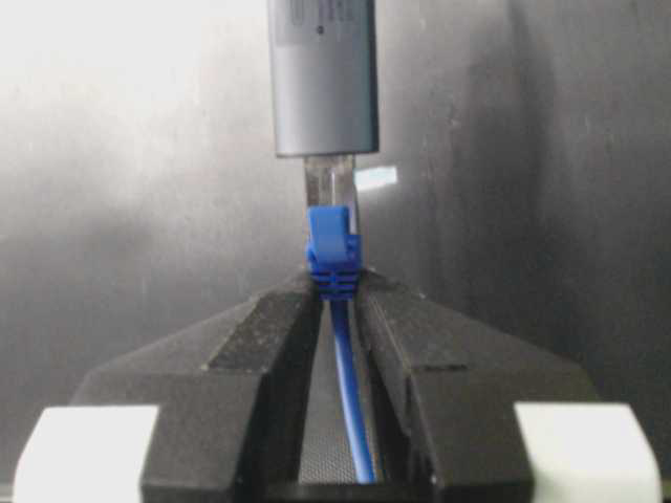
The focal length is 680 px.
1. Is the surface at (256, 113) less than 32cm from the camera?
Yes
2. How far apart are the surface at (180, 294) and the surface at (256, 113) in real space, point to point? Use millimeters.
72mm
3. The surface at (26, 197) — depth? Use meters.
0.260m
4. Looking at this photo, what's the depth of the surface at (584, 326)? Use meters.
0.219m
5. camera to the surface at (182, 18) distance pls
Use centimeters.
26.2cm
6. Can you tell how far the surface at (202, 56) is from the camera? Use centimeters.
25.8cm
